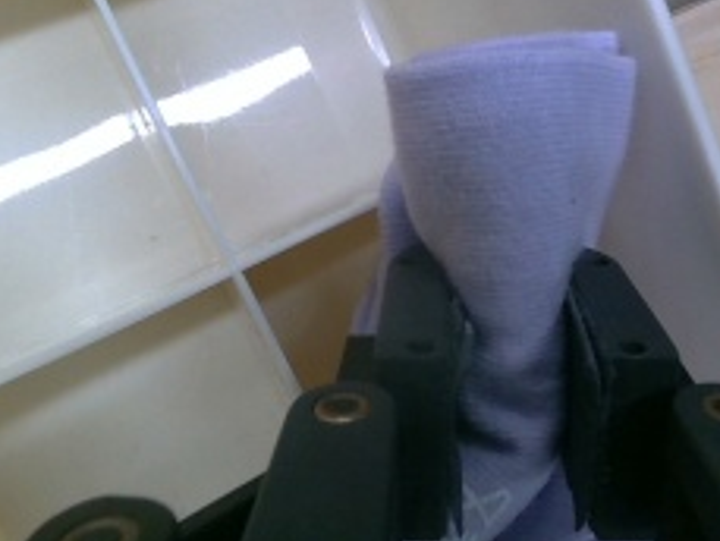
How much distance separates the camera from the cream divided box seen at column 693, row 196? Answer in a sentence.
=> Seen from the camera, the cream divided box seen at column 693, row 196 lies at a depth of 3.4 inches.
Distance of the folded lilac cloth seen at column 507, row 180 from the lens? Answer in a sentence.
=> The distance between the lens and the folded lilac cloth seen at column 507, row 180 is 3.1 inches.
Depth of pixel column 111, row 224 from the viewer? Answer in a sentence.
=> The distance from the camera to pixel column 111, row 224 comes out to 5.4 inches.
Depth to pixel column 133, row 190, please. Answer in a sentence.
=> The camera sees pixel column 133, row 190 at a depth of 5.4 inches.
